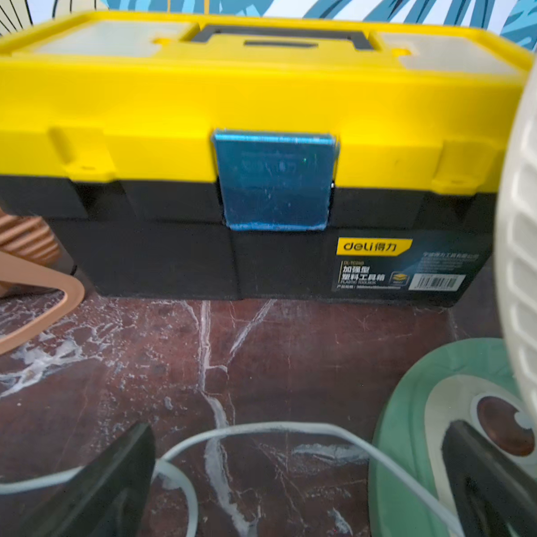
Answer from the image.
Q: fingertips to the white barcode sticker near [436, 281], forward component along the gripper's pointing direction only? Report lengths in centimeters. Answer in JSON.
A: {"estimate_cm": 15.6}
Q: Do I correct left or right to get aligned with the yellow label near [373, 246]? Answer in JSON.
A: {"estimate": "right"}
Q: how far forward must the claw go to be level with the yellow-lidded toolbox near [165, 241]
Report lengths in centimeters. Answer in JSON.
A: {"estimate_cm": 13.6}
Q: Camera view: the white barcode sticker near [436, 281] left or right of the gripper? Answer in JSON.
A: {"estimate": "right"}
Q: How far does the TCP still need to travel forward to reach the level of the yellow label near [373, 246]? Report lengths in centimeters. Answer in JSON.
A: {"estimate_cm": 14.3}
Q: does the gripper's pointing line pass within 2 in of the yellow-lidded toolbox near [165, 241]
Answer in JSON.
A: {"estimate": false}
